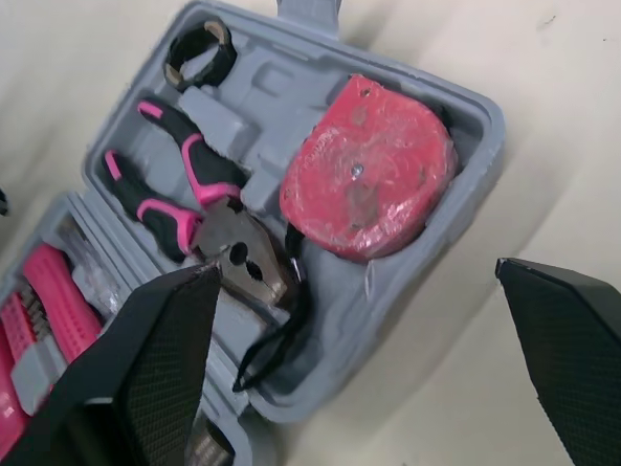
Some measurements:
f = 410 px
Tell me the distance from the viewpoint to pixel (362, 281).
0.134 metres

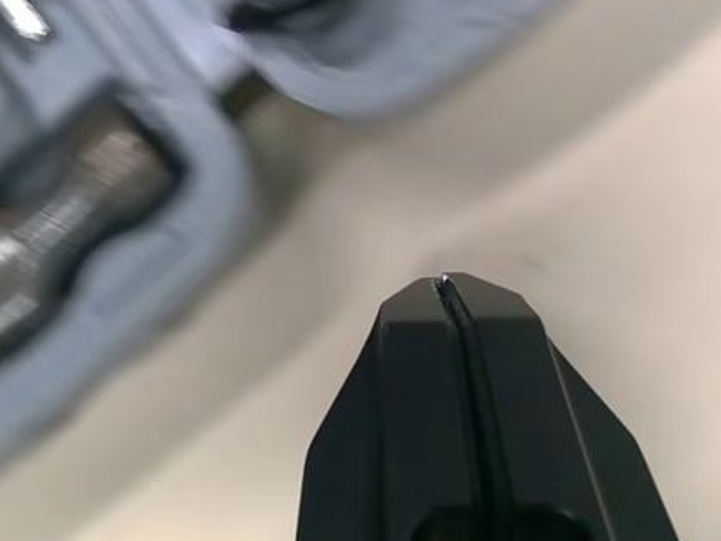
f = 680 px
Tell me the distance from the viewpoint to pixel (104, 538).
0.109 metres

